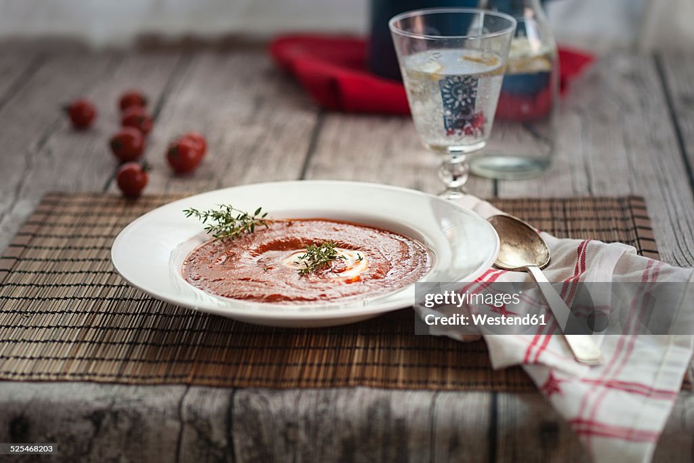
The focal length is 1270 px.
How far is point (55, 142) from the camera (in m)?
1.18
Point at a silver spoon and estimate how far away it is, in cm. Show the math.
Location: (531, 261)
Endpoints: (499, 215), (595, 364)
Apparent span = √((595 − 499)² + (364 − 215)²) = 177 px
True span ≈ 11.8 cm
Distance from the camera = focal length × true span ÷ apparent span = 1270 × 11.8 ÷ 177 = 84.7 cm
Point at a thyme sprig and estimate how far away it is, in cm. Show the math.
Location: (228, 221)
Endpoints: (185, 215), (266, 223)
Apparent span = √((266 − 185)² + (223 − 215)²) = 81 px
True span ≈ 5.6 cm
Distance from the camera = focal length × true span ÷ apparent span = 1270 × 5.6 ÷ 81 = 87.8 cm
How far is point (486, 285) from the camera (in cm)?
81.7
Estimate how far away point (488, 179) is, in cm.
104.8
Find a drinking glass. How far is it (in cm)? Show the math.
Location: (453, 81)
Endpoints: (451, 8), (455, 197)
Apparent span = √((455 − 451)² + (197 − 8)²) = 189 px
True span ≈ 13.8 cm
Distance from the camera = focal length × true span ÷ apparent span = 1270 × 13.8 ÷ 189 = 92.7 cm
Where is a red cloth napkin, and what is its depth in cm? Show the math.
Location: (356, 81)
Endpoints: (272, 56), (575, 76)
Apparent span = √((575 − 272)² + (76 − 56)²) = 304 px
True span ≈ 29.8 cm
Distance from the camera = focal length × true span ÷ apparent span = 1270 × 29.8 ÷ 304 = 124.5 cm
